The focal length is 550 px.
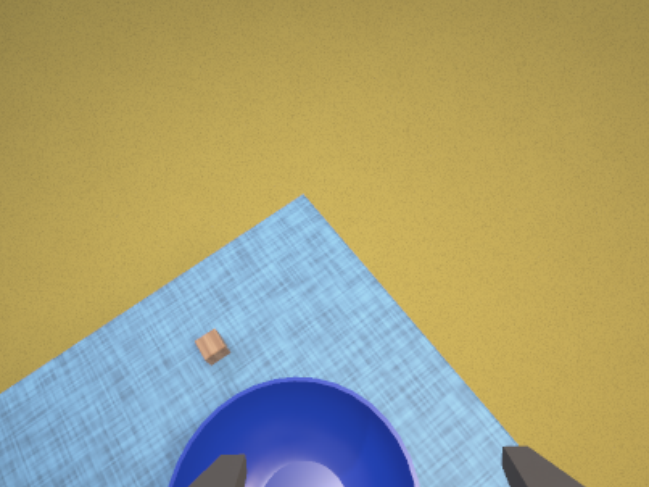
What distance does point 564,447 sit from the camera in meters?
1.190

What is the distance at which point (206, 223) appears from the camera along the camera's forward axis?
1.561 m

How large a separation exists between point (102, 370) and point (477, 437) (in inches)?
12.35

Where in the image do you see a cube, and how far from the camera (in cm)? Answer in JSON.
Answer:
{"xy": [213, 347], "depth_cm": 45.1}

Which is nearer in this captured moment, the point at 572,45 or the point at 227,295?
the point at 227,295

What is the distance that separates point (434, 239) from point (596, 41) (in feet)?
2.929

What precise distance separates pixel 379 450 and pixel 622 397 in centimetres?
106.1

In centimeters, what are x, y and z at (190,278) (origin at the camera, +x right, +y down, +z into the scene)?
(-12.3, 3.2, 50.5)

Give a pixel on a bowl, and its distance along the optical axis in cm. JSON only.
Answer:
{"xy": [310, 465], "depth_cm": 41.6}

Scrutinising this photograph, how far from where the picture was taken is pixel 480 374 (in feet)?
4.203

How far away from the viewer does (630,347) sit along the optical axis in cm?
127.0

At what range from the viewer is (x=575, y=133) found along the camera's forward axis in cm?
156.1

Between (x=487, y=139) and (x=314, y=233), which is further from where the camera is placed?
(x=487, y=139)

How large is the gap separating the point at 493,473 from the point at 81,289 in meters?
1.358

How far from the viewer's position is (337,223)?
1.512 meters

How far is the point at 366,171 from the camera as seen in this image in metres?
1.581

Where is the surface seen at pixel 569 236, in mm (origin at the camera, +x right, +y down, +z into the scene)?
(640, -19, 1416)

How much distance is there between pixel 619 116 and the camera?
1569 millimetres
